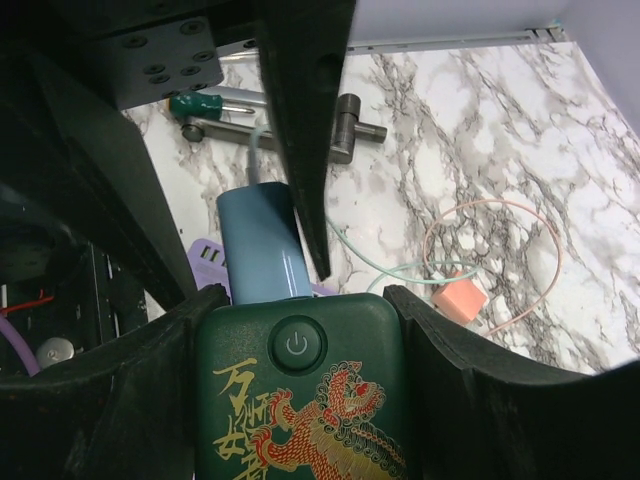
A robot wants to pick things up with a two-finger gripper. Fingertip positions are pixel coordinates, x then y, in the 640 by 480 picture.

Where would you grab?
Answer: [[437, 274], [482, 312]]

